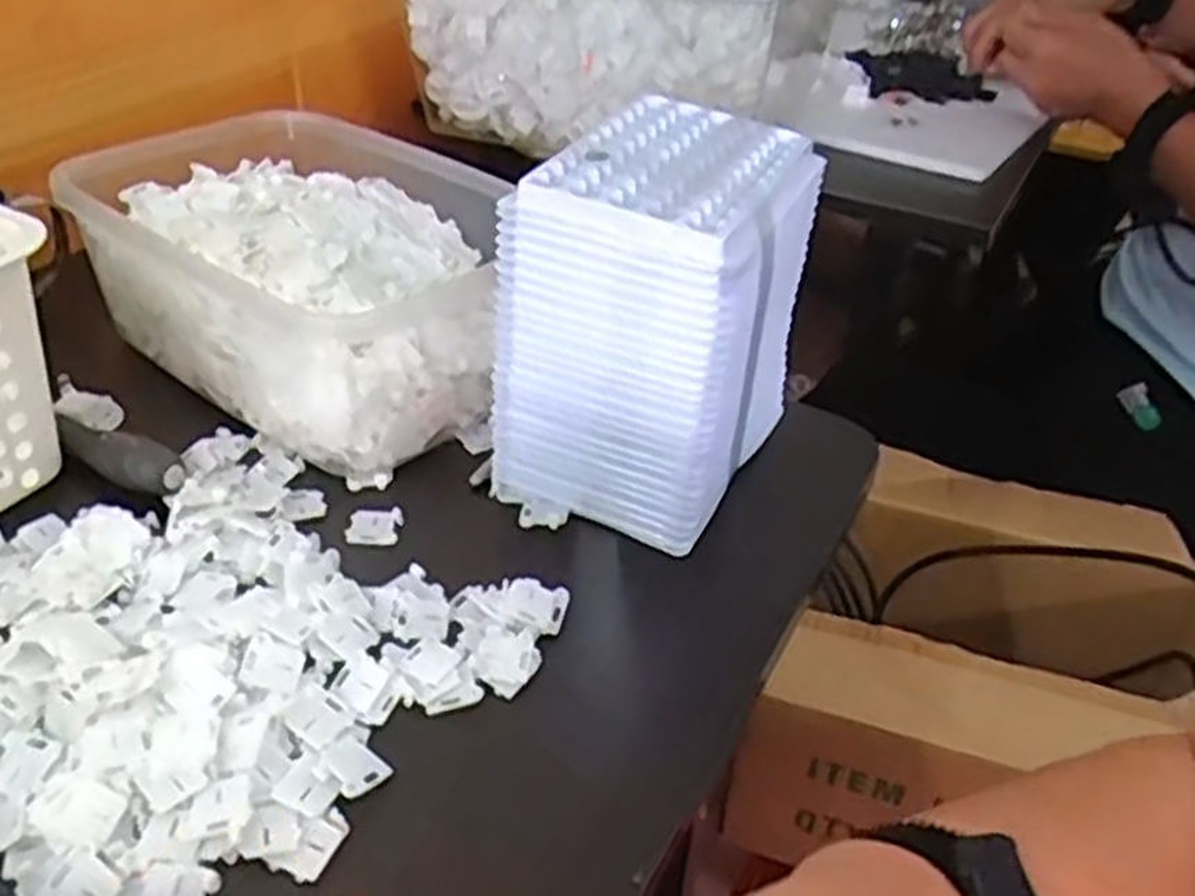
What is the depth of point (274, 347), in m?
0.496
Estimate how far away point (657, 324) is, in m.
0.411
